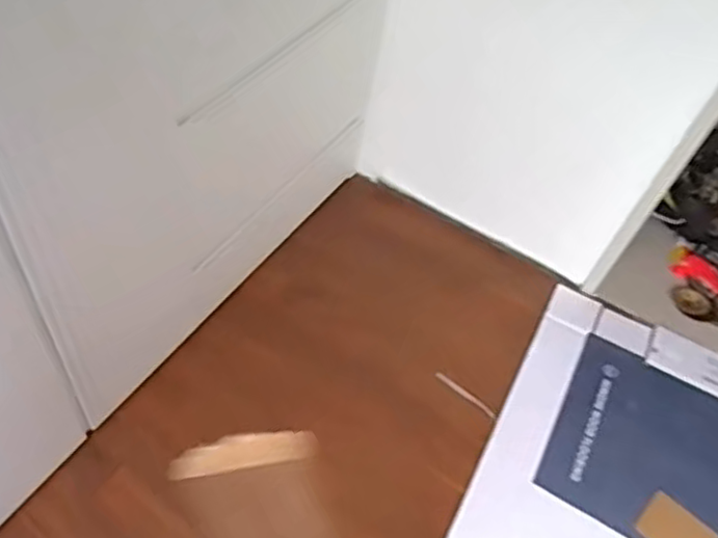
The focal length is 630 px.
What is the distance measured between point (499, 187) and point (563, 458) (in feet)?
2.499

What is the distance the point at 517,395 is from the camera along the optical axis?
176.0 centimetres

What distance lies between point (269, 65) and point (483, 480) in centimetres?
110.4

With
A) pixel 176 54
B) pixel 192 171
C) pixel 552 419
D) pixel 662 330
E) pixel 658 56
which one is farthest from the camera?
pixel 662 330

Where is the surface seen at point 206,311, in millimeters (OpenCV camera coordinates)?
(-424, 114, 1685)

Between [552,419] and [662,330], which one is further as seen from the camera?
[662,330]

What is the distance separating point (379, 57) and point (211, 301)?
2.750 feet

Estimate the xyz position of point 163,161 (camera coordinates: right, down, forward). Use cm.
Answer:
(-41.2, -22.5, 125.6)

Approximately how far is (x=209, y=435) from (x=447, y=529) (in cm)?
58.7

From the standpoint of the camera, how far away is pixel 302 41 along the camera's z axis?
4.717 ft

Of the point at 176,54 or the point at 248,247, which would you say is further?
the point at 248,247

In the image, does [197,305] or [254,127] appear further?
[197,305]

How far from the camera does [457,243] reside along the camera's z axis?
203.3cm

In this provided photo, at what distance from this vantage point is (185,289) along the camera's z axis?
1558 millimetres

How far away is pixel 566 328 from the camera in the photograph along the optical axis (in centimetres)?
189.2

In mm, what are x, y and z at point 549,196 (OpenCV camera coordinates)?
(515, -211, 1909)

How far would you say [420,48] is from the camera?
1.765 meters

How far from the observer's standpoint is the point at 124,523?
141.4cm

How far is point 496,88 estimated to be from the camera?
179.9 cm

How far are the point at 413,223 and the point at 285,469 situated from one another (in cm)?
87.5

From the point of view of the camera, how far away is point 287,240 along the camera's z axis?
198.1 centimetres

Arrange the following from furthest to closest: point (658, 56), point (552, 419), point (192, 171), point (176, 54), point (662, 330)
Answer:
point (662, 330) > point (552, 419) > point (658, 56) > point (192, 171) > point (176, 54)

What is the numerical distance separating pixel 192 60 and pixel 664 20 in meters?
1.043
